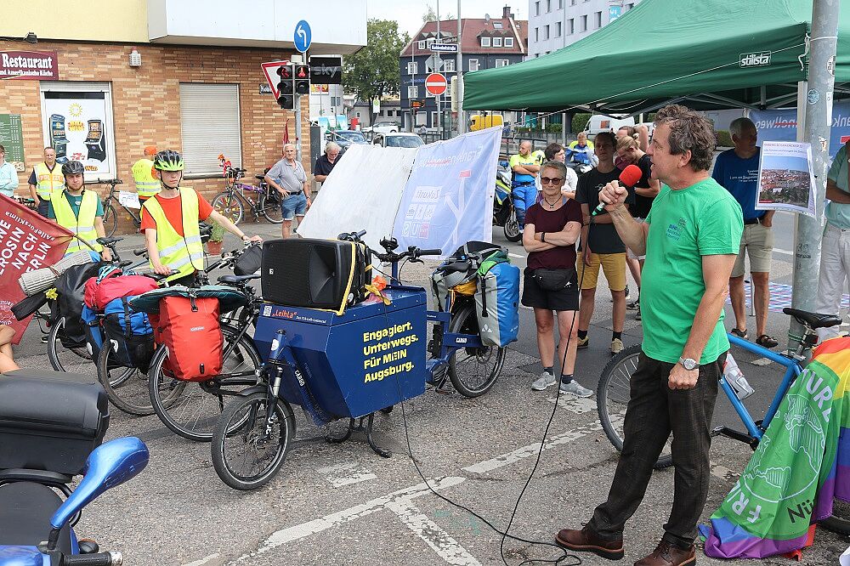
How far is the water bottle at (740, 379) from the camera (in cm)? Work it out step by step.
Edge pixels: (727, 354), (752, 394)
Physical size ~ 26.9 cm
Size in pixels = sqrt((752 - 727)**2 + (394 - 354)**2) = 47 px
Focal length ~ 830 px
Depth = focal length * physical size / size in pixels = 830 * 26.9 / 47 = 475.0 cm
